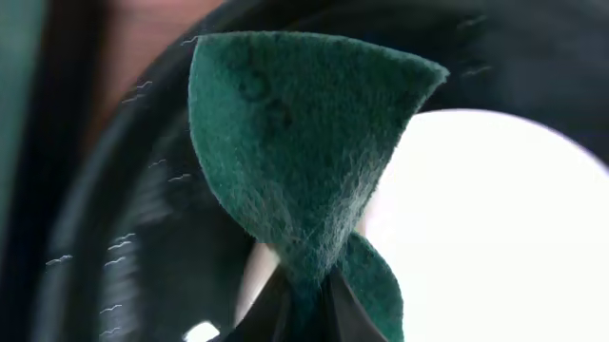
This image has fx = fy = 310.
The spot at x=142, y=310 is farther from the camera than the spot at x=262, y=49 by 6.0 centimetres.
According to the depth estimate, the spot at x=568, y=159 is 16.1 centimetres from the camera.
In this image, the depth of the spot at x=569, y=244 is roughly 15.7 centimetres.
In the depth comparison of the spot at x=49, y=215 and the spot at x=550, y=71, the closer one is the spot at x=49, y=215.
